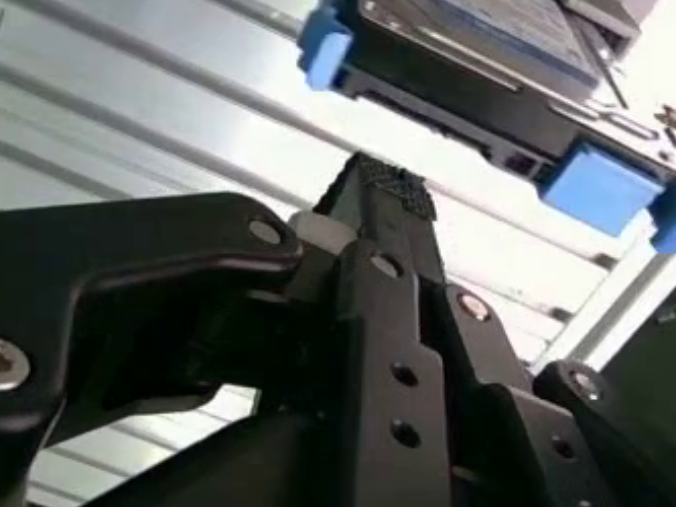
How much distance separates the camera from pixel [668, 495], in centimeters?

10.6 centimeters

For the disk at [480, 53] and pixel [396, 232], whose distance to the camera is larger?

The disk at [480, 53]

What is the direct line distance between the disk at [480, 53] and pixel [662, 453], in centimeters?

12.6 centimeters

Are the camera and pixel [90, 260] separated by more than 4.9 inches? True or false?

False

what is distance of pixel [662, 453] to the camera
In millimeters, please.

116 millimeters

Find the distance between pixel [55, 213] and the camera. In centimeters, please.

9.6 centimeters

